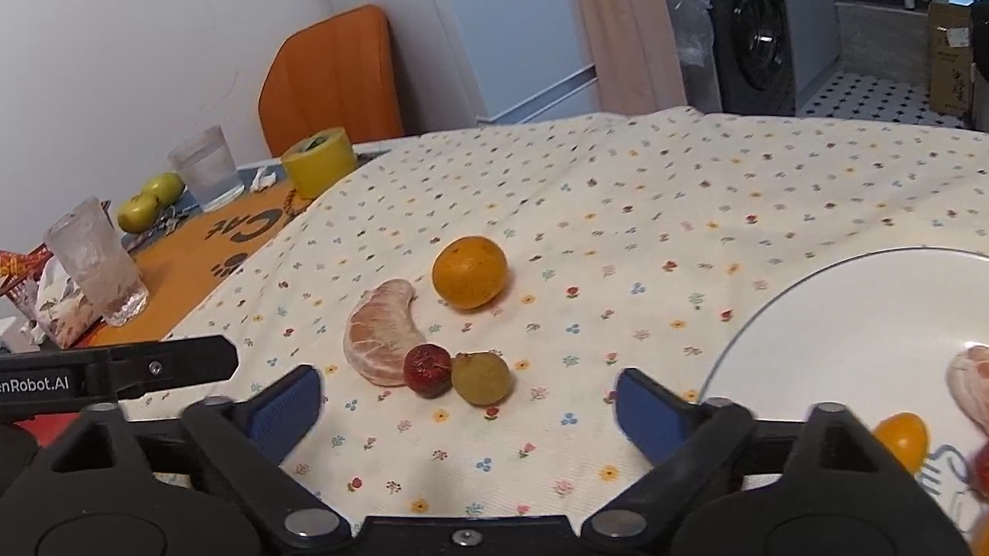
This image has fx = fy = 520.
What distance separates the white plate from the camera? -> 174 millimetres
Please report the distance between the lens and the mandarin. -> 292 millimetres
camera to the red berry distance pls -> 251 millimetres
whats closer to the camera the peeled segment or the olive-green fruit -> the olive-green fruit
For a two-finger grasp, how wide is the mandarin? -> 45 millimetres
